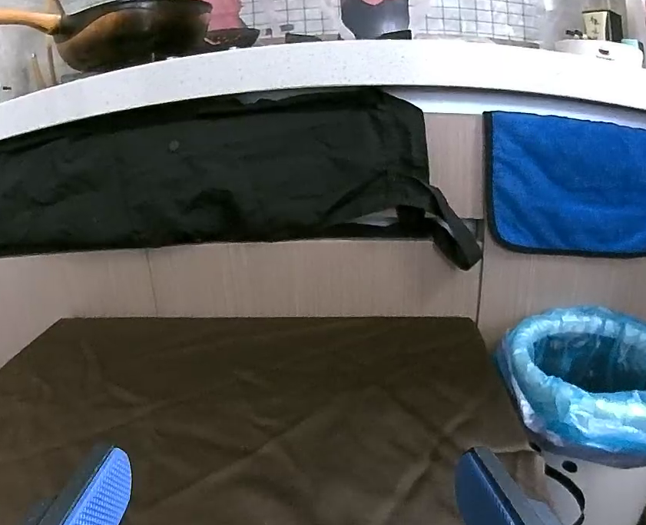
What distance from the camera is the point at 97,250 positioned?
616 mm

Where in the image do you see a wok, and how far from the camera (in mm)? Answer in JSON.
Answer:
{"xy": [129, 31], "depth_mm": 702}

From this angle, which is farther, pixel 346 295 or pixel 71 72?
pixel 71 72

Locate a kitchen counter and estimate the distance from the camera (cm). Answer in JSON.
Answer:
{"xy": [290, 84], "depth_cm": 50.5}

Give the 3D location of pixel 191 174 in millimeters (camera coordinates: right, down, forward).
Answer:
(-157, -109, 552)

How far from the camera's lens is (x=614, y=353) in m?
0.519

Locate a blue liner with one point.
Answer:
(601, 384)

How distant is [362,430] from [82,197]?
1.543 ft

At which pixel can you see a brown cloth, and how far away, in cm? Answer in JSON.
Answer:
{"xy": [260, 446], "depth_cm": 35.9}

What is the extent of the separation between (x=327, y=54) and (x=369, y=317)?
1.067 feet

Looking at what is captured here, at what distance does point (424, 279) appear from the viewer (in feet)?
1.920

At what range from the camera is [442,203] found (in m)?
0.527

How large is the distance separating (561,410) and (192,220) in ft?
1.529

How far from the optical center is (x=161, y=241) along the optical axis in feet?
1.937

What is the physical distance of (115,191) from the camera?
0.568 metres

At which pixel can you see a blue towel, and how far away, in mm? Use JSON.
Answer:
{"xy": [597, 184], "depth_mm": 509}

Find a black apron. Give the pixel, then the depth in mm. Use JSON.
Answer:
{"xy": [198, 184], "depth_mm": 553}

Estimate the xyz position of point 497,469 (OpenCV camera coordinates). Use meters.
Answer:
(0.040, 0.045, 0.093)

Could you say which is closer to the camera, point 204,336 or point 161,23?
point 204,336

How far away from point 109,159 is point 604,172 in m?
0.619

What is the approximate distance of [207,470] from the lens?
1.083ft

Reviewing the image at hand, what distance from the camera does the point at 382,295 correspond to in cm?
59.6

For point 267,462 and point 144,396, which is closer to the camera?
point 267,462
